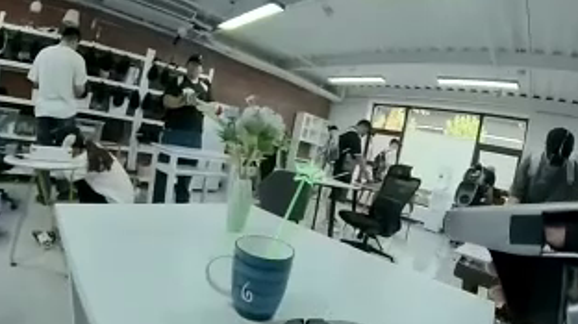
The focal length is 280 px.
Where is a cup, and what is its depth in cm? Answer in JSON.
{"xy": [260, 274], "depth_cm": 37.2}
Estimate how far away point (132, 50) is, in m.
4.159
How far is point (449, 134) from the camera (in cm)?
534.6
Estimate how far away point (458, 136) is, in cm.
526.5
